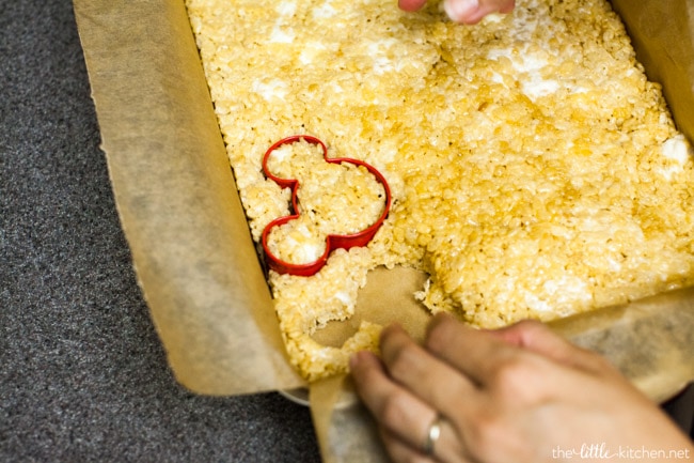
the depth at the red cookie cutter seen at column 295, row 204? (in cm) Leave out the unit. 61.8
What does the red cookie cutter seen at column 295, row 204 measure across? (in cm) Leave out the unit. 7.2
